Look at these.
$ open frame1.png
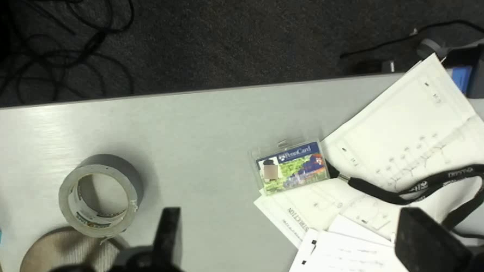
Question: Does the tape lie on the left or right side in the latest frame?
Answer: Left

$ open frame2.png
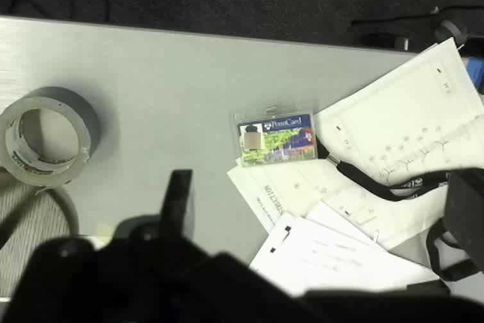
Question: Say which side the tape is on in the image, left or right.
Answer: Left

